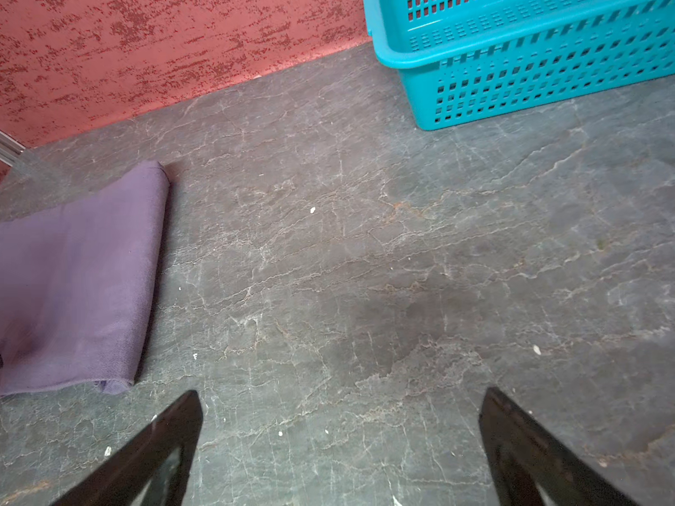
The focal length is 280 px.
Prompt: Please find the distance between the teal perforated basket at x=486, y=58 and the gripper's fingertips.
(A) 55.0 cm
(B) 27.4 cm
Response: (B) 27.4 cm

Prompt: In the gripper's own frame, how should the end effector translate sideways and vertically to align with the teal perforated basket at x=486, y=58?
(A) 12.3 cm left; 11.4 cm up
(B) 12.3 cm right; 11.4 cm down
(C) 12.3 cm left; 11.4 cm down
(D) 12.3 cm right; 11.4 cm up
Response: (D) 12.3 cm right; 11.4 cm up

